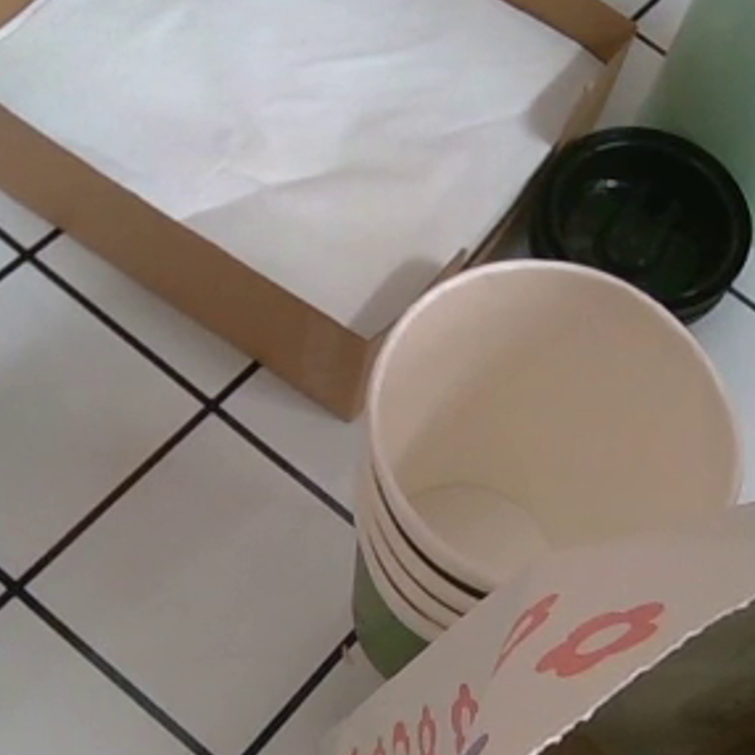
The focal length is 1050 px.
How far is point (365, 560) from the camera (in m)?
0.275
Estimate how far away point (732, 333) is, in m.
0.455
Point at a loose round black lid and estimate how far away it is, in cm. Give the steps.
Location: (637, 201)
Edges: (542, 169), (746, 256)
Apparent size = √((746 − 542)² + (256 − 169)²) = 222 px
Real size ≈ 9.2 cm
Depth = focal length × real size / apparent size = 1050 × 9.2 / 222 = 43.5 cm
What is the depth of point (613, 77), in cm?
46.1
